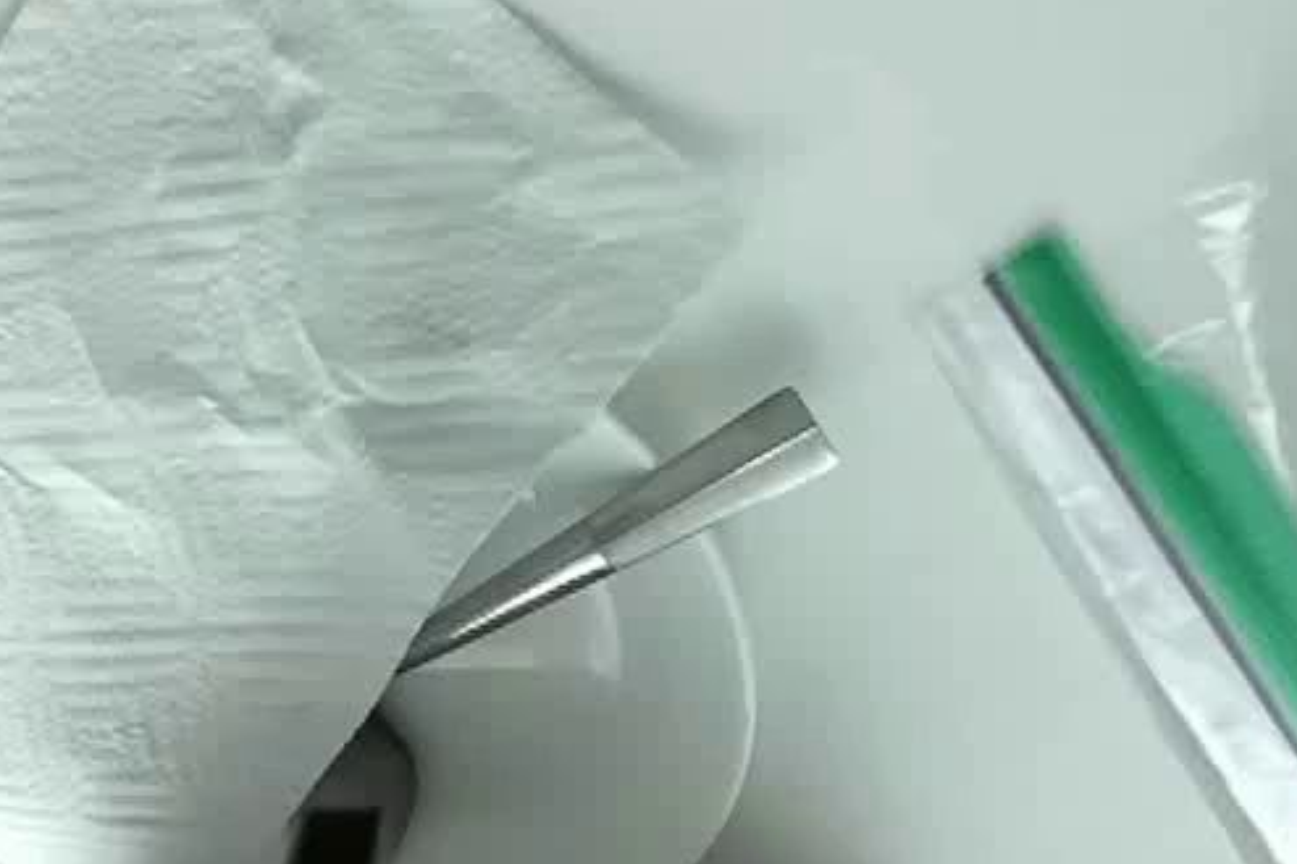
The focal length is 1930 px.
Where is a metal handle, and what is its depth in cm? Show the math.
Position in the image: (665, 521)
Edges: (428, 620), (818, 425)
Apparent size = sqrt((818 - 428)^2 + (620 - 425)^2) = 436 px
True size ≈ 10.4 cm
Distance from the camera = focal length * true size / apparent size = 1930 * 10.4 / 436 = 46.0 cm
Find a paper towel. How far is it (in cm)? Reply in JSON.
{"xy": [216, 350], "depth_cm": 43.6}
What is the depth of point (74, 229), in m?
0.440
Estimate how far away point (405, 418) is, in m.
0.423
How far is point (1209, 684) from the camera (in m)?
0.431
